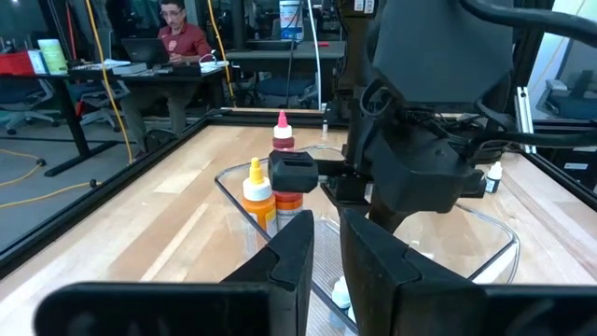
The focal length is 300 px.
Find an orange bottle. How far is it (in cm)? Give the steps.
Position in the image: (257, 202)
Endpoints: (241, 204), (272, 194)
Size in the image = √((272 − 241)² + (204 − 194)²) = 33 px
True size ≈ 3.4 cm
Depth = focal length × true size / size in the image = 300 × 3.4 / 33 = 30.9 cm
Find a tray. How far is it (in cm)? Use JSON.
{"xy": [476, 250], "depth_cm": 35.2}
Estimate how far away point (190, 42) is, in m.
2.141
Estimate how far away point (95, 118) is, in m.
3.118
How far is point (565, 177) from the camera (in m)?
0.495
